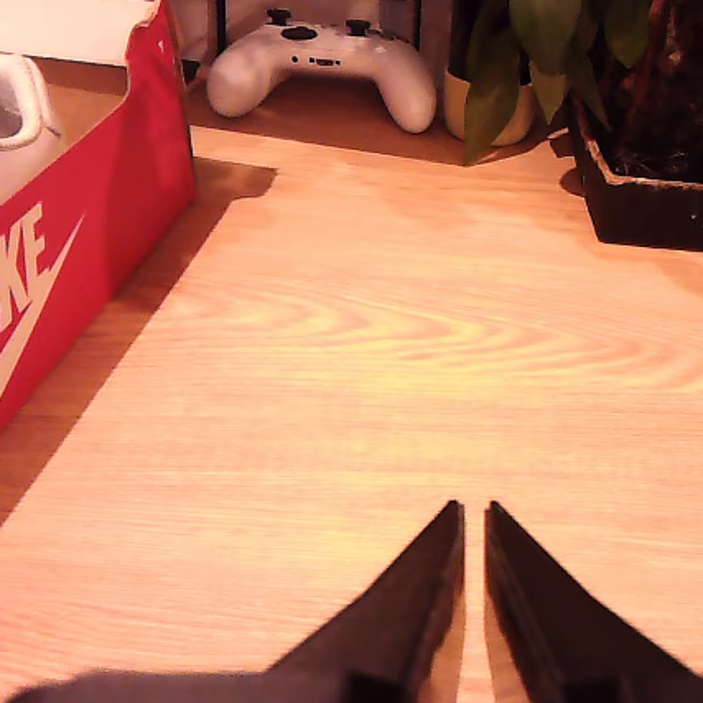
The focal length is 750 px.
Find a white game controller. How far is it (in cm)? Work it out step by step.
Location: (283, 48)
Edge pixels: (217, 60), (430, 78)
Apparent span = √((430 − 217)² + (78 − 60)²) = 214 px
True span ≈ 14.6 cm
Depth = focal length × true span / apparent span = 750 × 14.6 / 214 = 51.2 cm
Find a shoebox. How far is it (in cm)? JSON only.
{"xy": [17, 288], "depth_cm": 27.9}
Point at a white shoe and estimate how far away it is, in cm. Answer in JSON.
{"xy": [7, 106], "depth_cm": 33.6}
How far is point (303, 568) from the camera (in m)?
0.25
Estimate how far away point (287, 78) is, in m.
0.59
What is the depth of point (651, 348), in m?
0.36
